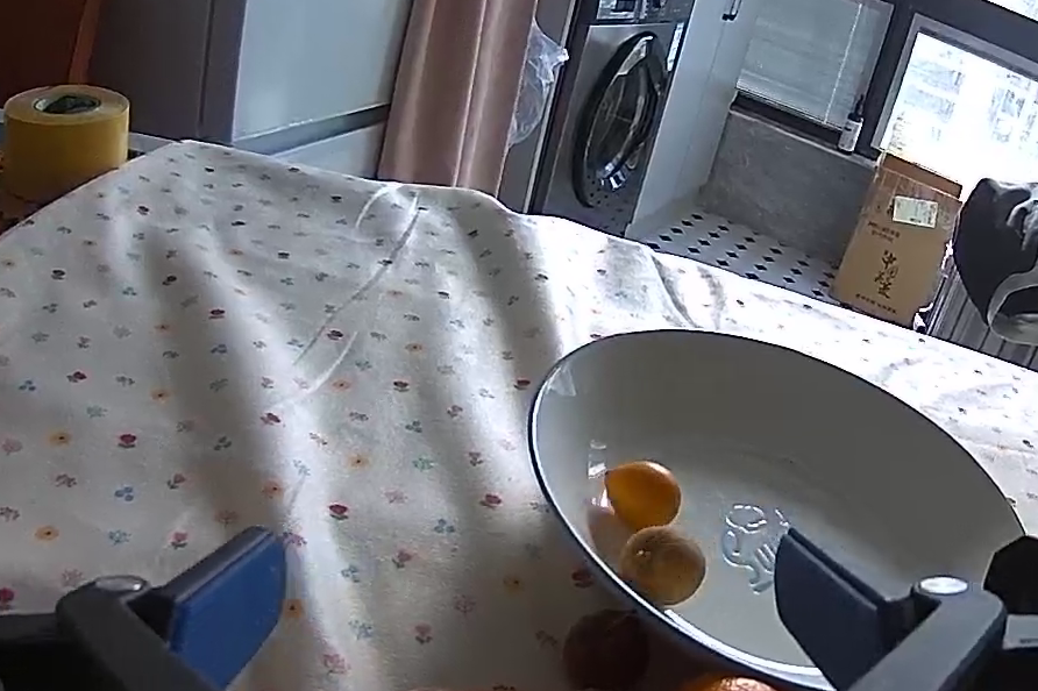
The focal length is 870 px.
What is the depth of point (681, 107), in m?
2.31
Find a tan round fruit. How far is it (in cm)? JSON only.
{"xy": [663, 564], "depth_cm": 27.0}
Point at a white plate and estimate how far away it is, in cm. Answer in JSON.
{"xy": [836, 419], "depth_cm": 37.4}
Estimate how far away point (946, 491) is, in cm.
33.7
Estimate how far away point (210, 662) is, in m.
0.11
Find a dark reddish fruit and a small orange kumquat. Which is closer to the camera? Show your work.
Dark reddish fruit: pixel (605, 648), depth ≈ 24.6 cm
Small orange kumquat: pixel (644, 494), depth ≈ 29.4 cm
Compare the depths: 24.6 < 29.4
Answer: dark reddish fruit
